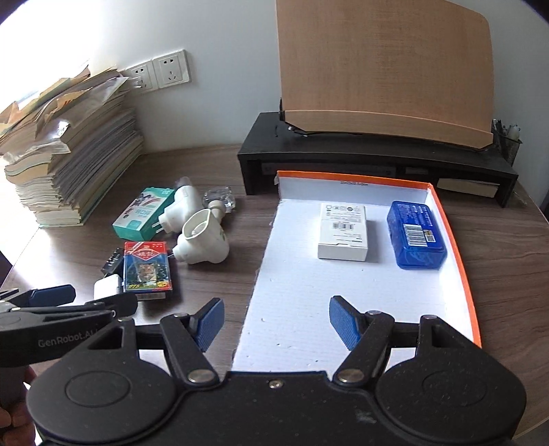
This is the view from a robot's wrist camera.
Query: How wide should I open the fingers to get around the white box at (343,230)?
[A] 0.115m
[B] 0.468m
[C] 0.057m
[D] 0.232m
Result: C
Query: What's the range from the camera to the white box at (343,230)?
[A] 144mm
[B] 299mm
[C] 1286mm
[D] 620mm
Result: B
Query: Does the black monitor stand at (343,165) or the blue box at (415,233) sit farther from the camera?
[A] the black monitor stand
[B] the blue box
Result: A
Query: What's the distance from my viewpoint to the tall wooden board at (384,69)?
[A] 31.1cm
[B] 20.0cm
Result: A
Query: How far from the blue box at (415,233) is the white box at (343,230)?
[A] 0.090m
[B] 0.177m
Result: A
